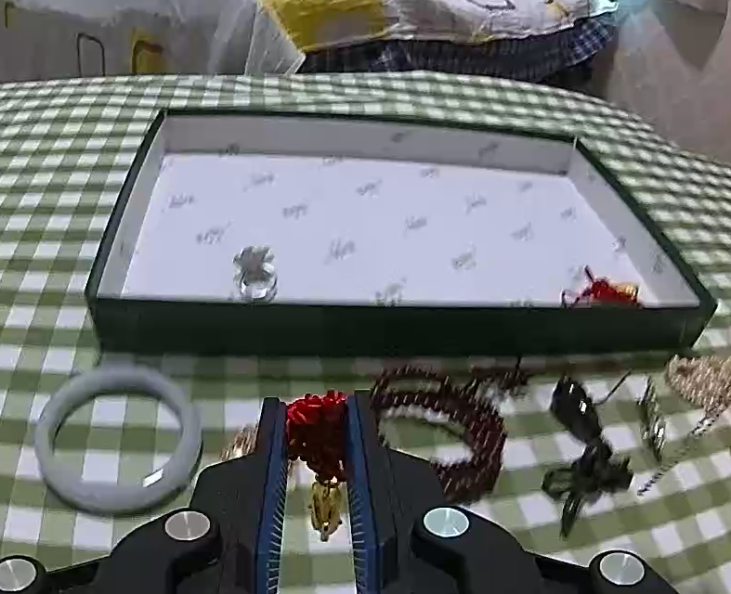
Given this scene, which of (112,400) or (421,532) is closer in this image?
(421,532)

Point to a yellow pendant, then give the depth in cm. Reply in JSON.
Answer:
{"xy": [324, 501], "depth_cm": 12.4}

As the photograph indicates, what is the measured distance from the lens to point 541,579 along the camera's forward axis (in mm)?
73

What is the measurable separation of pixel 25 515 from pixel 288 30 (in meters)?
0.60

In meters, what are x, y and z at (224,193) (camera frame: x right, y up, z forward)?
(-0.091, 0.067, 0.357)

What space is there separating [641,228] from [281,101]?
1.049 ft

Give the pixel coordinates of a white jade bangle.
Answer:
(120, 427)

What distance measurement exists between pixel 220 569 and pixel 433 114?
0.47 m

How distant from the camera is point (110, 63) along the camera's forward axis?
0.79 m

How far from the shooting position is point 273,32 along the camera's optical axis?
1.967ft

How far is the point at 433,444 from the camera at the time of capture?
0.23 meters

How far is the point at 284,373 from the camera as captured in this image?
0.829 ft

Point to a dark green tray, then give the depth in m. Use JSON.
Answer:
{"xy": [394, 325], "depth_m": 0.250}

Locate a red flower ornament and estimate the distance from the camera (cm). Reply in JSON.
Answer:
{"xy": [315, 422], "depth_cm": 11.7}

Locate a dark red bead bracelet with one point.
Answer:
(444, 416)

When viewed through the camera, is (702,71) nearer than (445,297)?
No

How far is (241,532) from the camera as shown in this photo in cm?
8.0

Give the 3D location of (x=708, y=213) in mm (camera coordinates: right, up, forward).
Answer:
(320, 73, 457)

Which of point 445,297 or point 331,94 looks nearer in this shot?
point 445,297

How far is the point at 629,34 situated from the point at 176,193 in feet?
5.70

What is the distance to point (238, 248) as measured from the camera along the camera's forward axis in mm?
315

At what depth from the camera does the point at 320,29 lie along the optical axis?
0.67 metres
